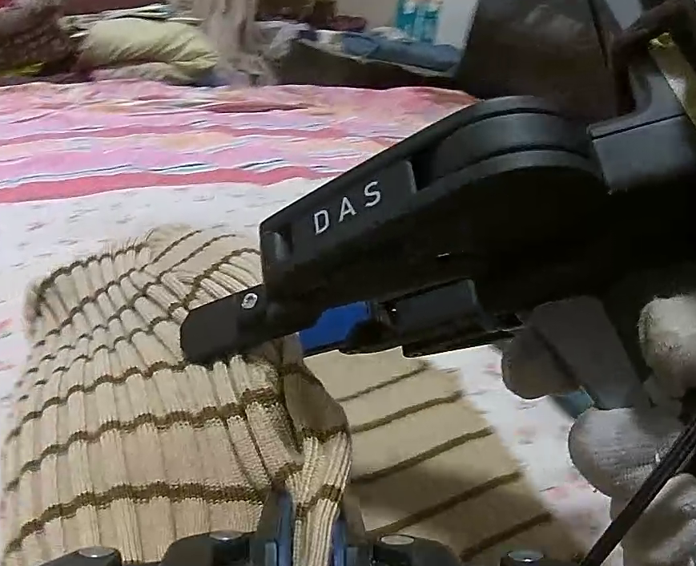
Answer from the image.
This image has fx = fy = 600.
the spot at pixel column 492, row 296 distance from viewpoint (centimetres): 14
distance camera to the spot at pixel column 524, row 463 (centimetres): 34
the spot at pixel column 175, row 209 depth (centimetres): 57
viewer distance to the dark headboard at column 549, row 22 (centimetres): 139
